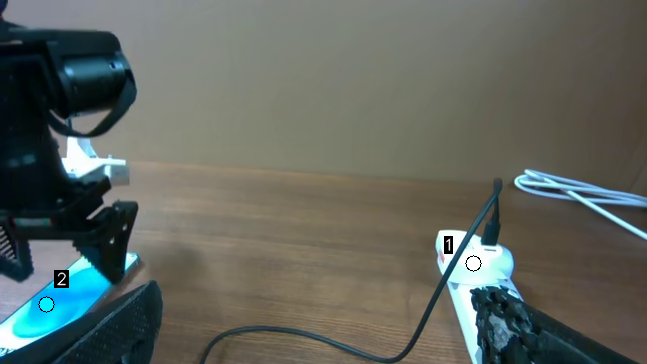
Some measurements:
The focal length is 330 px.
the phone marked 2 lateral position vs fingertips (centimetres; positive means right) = -27
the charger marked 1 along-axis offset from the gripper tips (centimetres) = 19
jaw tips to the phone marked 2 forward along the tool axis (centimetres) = 16
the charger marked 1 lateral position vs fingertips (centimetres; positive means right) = 15
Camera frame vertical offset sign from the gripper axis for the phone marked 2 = down
